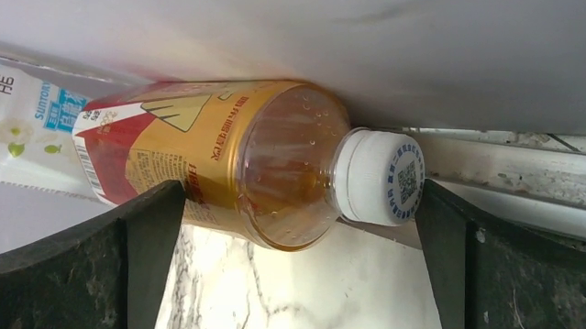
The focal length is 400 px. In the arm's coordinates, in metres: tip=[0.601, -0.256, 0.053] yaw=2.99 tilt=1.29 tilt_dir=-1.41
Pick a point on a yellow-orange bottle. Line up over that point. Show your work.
Yellow-orange bottle: pixel (263, 150)
Where the gripper would land: (295, 188)
Offset right in the image ≈ 0.007 m (measured parallel to the ground, though from here the point appears left of the landing spot)
Offset up in the image ≈ 0.010 m
Image right, in the arm's axes = (cos(yaw), sin(yaw)) = (cos(2.99), sin(2.99)) = (-0.989, 0.151)
Image up, in the arm's axes = (-sin(yaw), cos(yaw)) = (-0.151, -0.989)
Move = offset right × image right + offset up × image up = 0.007 × (-0.989, 0.151) + 0.010 × (-0.151, -0.989) = (-0.008, -0.009) m
Target = tip + move = (0.601, -0.256) + (-0.008, -0.009) = (0.593, -0.265) m
Distance to move = √((-0.008)² + (-0.009)²) = 0.012 m
Lined up before moving (within 0.02 m)? 0.012 < 0.02, so yes
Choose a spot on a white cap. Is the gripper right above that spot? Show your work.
White cap: pixel (380, 164)
Where the gripper would land: (295, 188)
Offset right in the image ≈ 0.039 m
Offset up in the image ≈ 0.003 m
Image right, in the arm's axes = (cos(yaw), sin(yaw)) = (cos(2.99), sin(2.99)) = (-0.989, 0.151)
Image up, in the arm's axes = (-sin(yaw), cos(yaw)) = (-0.151, -0.989)
Move = offset right × image right + offset up × image up = 0.039 × (-0.989, 0.151) + 0.003 × (-0.151, -0.989) = (-0.039, 0.003) m
Target = tip + move = (0.601, -0.256) + (-0.039, 0.003) = (0.562, -0.253) m
Distance to move = √((-0.039)² + 0.003²) = 0.039 m
Lined up (within 0.02 m)? 0.039 ≥ 0.02, so no
